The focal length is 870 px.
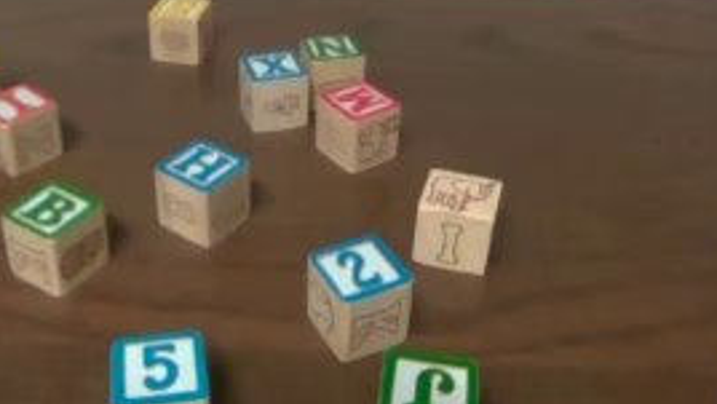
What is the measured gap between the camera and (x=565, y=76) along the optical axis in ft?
1.667

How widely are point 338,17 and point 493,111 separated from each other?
0.138m

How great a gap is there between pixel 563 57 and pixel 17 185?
32.0cm

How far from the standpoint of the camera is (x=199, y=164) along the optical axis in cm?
36.5

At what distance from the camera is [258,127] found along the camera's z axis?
0.444m

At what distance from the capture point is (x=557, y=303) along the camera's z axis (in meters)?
0.358

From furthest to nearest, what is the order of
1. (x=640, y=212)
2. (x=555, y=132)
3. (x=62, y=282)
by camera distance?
(x=555, y=132) → (x=640, y=212) → (x=62, y=282)

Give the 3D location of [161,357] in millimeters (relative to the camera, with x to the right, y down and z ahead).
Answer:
(-64, 50, 282)

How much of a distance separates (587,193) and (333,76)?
0.136 m

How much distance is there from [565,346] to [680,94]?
0.219 m

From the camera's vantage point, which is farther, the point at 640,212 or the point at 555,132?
the point at 555,132

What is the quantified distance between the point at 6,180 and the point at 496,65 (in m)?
0.283

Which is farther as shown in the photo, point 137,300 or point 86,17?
point 86,17

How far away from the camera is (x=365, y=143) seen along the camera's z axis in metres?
0.414

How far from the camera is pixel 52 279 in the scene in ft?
1.104

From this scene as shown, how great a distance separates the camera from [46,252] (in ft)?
1.078

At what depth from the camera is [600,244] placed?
389 mm

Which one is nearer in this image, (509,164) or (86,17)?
(509,164)

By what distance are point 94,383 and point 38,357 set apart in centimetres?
2.6

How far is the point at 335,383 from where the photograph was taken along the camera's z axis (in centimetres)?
31.7

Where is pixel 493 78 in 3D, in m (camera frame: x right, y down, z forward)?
(0.076, -0.071, 0.501)

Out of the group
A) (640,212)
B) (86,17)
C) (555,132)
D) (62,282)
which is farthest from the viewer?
(86,17)

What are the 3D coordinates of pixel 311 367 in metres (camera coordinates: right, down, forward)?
(-0.018, 0.059, 0.322)
